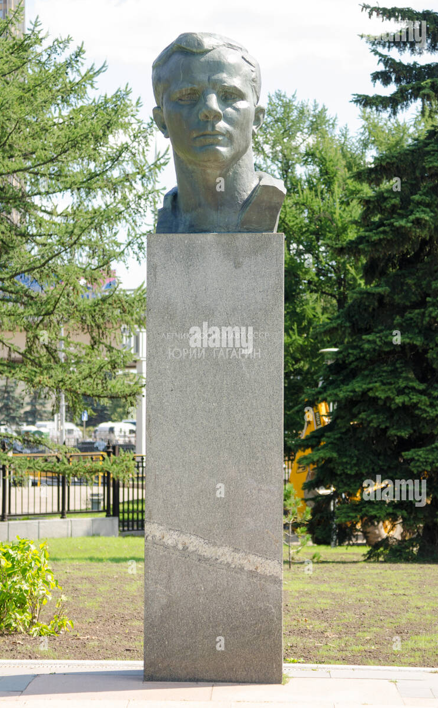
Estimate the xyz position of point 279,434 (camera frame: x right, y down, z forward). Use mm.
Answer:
(399, 527, 5563)

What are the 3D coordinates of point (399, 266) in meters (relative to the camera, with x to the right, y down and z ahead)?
(3.19, -1.55, 14.94)

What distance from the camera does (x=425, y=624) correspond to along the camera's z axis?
7813 mm

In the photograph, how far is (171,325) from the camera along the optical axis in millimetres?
5695

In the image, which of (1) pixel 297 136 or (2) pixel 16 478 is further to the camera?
(1) pixel 297 136

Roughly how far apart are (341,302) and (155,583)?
21.0m

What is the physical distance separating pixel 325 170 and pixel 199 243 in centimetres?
2274

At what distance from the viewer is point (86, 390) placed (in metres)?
13.9

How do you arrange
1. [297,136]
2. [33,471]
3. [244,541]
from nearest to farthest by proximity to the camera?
[244,541], [33,471], [297,136]

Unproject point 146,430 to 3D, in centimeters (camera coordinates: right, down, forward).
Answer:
(-48, 50, 552)

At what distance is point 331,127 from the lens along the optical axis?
1255 inches

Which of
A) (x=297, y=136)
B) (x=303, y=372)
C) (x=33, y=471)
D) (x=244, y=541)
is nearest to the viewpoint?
(x=244, y=541)

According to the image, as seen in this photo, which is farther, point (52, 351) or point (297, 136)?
point (297, 136)

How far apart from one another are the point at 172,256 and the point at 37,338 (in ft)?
30.0

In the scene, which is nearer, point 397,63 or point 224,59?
point 224,59

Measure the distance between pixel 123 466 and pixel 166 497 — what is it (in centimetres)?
886

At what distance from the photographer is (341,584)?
1026cm

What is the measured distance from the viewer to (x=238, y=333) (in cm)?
564

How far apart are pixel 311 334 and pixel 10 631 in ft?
36.2

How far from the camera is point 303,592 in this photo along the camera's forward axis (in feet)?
31.7

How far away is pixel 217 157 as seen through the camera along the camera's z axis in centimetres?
581

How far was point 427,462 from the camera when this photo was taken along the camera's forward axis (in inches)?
517

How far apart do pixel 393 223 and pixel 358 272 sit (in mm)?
9797
